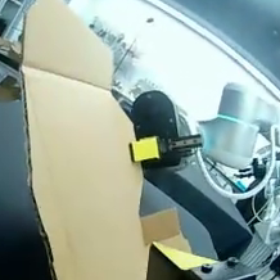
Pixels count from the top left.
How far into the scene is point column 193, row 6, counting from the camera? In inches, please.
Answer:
169.0 in
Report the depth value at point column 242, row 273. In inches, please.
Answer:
3.1 in
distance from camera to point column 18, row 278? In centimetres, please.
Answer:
22.1 cm
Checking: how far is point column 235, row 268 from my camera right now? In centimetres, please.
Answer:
8.3 cm
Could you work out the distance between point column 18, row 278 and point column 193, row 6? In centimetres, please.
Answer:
487.4 cm
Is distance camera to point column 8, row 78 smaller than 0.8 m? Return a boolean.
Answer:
False
